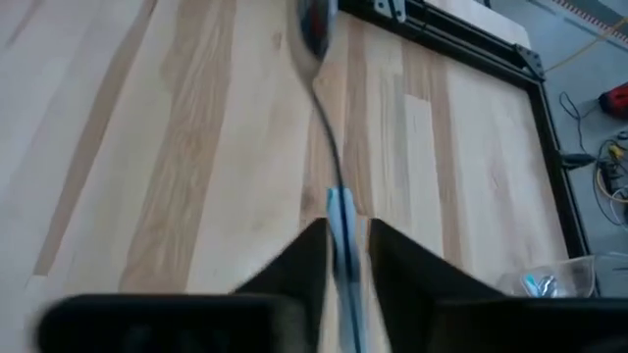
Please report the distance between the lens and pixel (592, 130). Maybe 240.9 centimeters.
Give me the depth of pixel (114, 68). Approximately 28.4 centimeters.
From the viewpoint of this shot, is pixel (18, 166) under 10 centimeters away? nope
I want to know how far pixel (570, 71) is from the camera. It's about 262.9 centimeters away.
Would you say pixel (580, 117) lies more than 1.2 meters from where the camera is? yep
